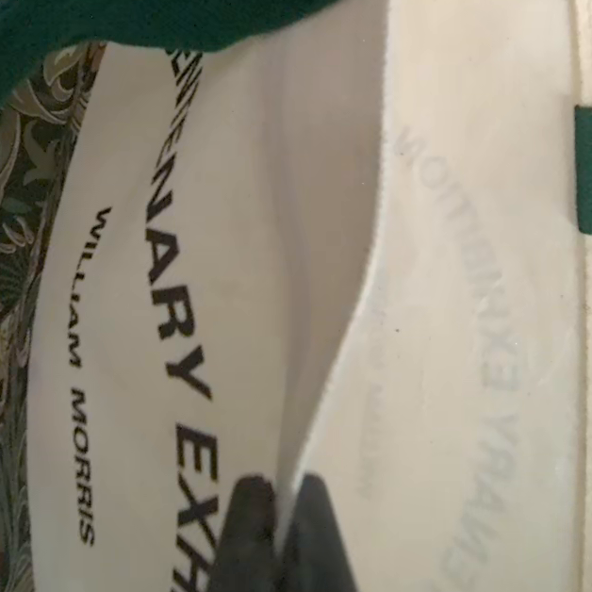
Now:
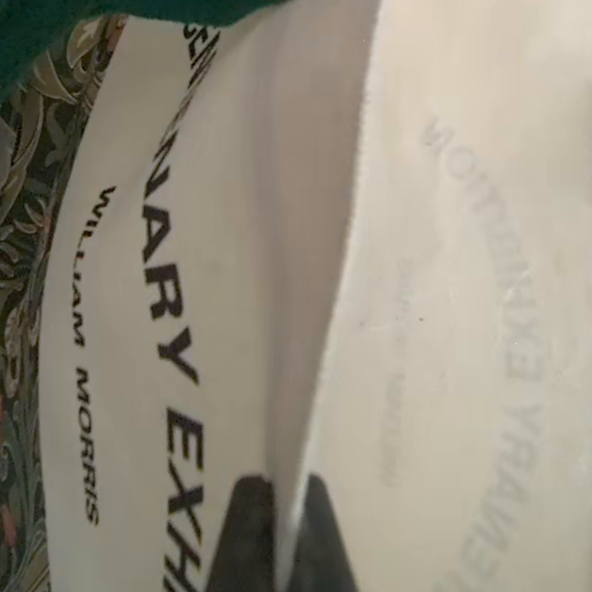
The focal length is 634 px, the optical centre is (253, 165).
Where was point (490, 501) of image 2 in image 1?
[474, 518]
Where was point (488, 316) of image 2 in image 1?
[470, 330]
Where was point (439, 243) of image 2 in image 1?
[420, 258]
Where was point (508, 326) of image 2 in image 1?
[490, 340]
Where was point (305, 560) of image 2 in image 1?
on the gripper
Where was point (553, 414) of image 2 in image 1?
[536, 428]
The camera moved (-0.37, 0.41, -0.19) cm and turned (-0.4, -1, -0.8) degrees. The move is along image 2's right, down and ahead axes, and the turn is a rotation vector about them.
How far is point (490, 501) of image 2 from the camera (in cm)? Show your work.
Match in image 1: (474, 518)
Lens distortion: small, but non-square pixels can throw off triangulation
Depth ≈ 20.7 cm
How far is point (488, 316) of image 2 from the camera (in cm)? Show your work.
Match in image 1: (470, 330)
Lens distortion: small, but non-square pixels can throw off triangulation
Depth ≈ 21.8 cm
